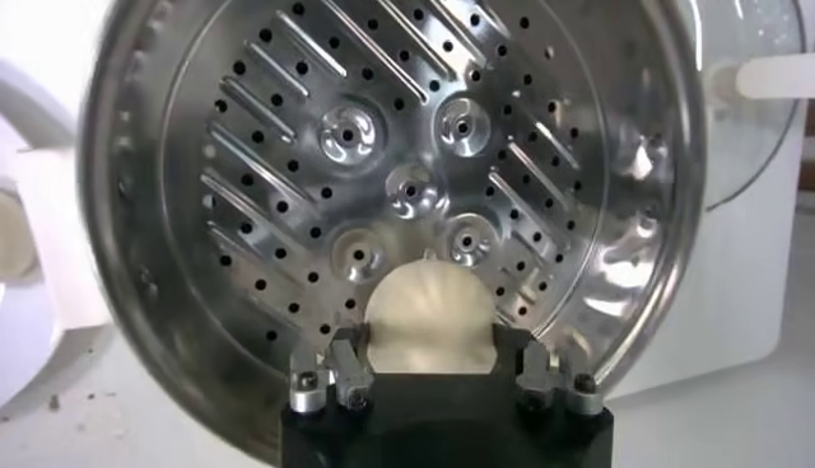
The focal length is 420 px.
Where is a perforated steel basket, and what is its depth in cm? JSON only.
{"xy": [326, 140], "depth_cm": 24.6}
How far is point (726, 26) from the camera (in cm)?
47.0
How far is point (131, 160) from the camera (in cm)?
18.8
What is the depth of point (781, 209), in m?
0.555
